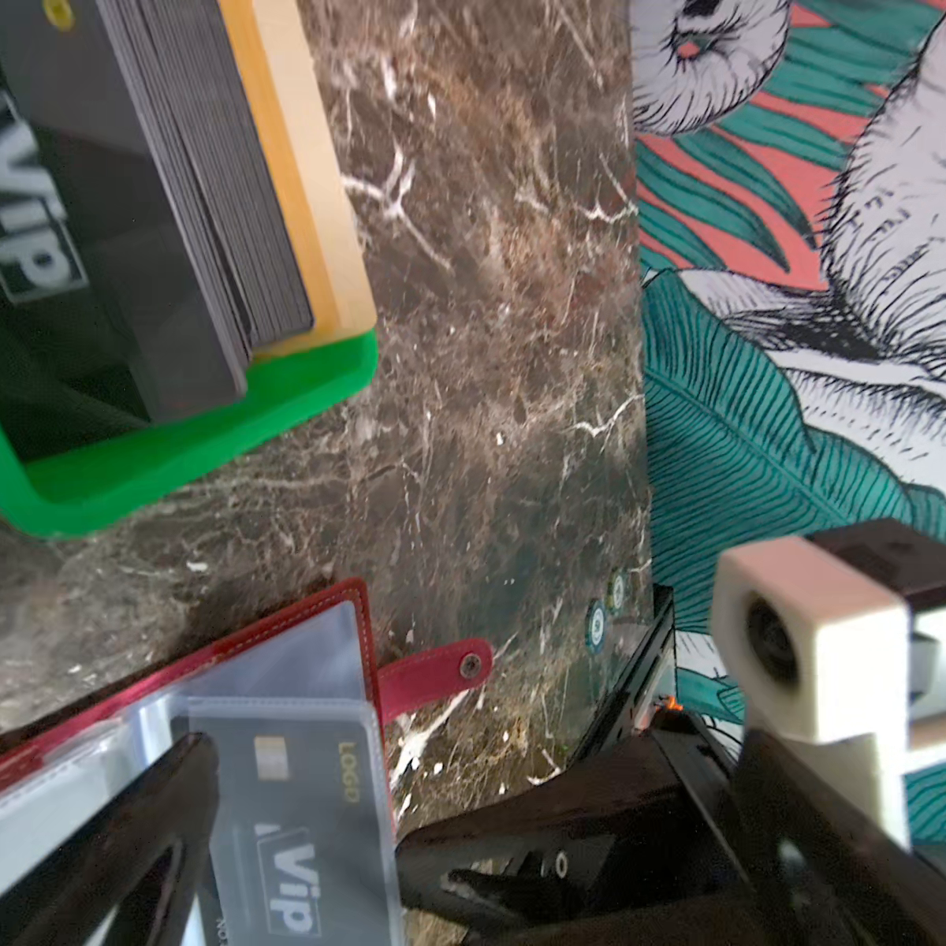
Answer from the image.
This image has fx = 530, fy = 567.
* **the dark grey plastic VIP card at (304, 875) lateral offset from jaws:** 4.1 cm to the left
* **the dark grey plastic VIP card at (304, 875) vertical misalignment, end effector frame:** 6.0 cm down
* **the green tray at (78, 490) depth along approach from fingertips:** 2.3 cm
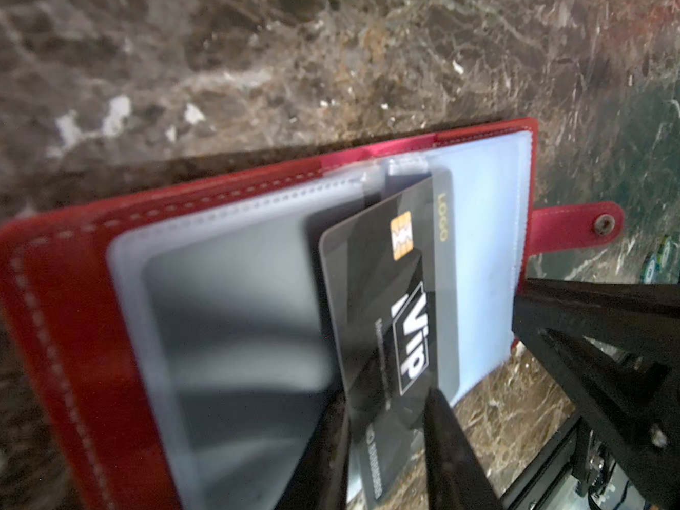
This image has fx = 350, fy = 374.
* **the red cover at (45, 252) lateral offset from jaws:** 5.2 cm to the left
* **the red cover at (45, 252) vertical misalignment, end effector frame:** 5.8 cm up
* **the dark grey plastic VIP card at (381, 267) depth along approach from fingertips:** 1.1 cm
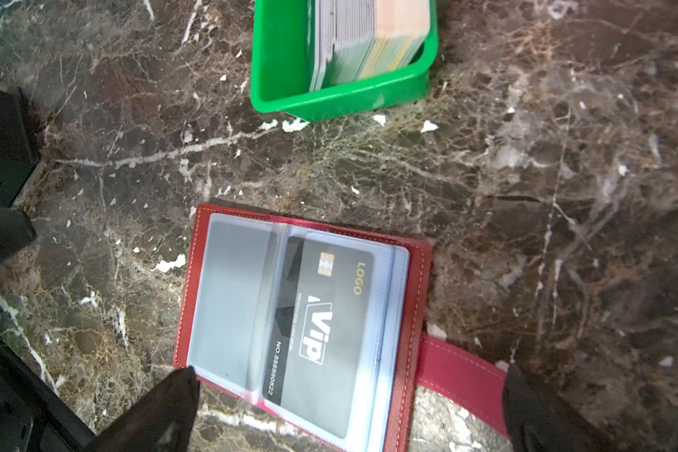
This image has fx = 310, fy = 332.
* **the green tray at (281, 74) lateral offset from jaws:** 3.5 cm to the left
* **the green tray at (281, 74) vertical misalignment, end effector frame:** 7.1 cm up
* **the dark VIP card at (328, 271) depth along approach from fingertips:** 7.2 cm
